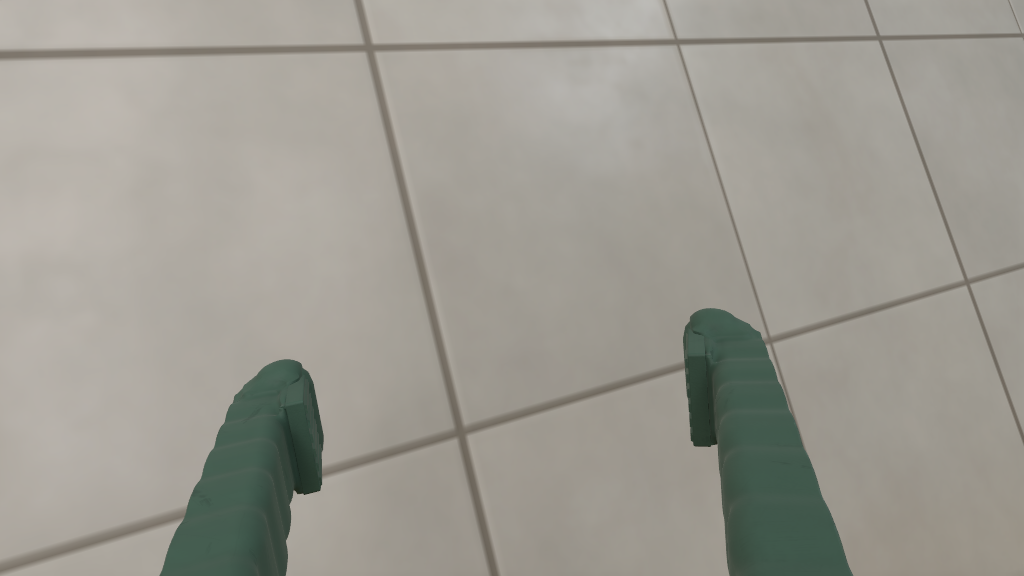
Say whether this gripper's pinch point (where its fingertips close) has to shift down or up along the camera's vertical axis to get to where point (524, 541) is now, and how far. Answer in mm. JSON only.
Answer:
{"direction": "down", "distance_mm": 142}

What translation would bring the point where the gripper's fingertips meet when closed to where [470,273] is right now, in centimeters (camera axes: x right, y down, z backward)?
(-2.7, -4.8, -21.1)

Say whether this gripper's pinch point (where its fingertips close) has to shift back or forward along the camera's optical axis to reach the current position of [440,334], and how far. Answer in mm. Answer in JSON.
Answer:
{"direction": "forward", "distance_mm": 193}

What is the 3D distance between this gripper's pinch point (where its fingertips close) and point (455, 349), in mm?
198

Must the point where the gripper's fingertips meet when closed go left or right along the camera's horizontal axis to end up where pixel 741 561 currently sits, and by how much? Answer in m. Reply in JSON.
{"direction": "right", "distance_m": 0.042}

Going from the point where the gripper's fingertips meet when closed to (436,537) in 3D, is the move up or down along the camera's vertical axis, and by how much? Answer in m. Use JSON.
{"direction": "down", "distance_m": 0.130}

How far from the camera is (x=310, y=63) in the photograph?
0.43 metres

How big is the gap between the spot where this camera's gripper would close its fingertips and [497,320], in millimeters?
211

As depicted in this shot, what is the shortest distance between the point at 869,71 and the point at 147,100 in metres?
0.72

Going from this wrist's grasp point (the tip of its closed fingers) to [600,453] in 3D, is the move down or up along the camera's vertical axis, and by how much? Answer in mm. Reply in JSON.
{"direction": "down", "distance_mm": 90}

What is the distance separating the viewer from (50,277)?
0.35 metres

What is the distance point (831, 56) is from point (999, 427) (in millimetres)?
436

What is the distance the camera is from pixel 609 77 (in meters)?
0.53

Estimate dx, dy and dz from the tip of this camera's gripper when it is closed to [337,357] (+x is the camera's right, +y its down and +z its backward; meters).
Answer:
(-0.114, 0.010, -0.164)

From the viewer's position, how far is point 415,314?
0.42 metres

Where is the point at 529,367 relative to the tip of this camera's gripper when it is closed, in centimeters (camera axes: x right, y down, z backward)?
(1.7, 2.3, -21.2)

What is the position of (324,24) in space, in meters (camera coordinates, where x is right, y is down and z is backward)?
(-0.142, -0.199, -0.442)

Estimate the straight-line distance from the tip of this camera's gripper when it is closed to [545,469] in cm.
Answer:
22.3

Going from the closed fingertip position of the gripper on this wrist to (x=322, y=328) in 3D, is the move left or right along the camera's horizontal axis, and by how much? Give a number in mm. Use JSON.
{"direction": "left", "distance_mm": 124}

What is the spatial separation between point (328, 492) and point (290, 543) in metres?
0.04
